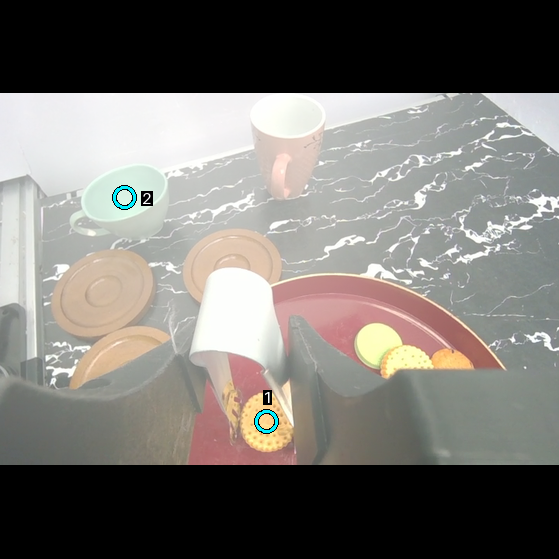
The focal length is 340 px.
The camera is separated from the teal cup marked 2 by 0.407 meters.
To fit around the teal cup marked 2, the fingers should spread 0.095 meters.
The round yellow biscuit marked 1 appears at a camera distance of 0.285 meters.
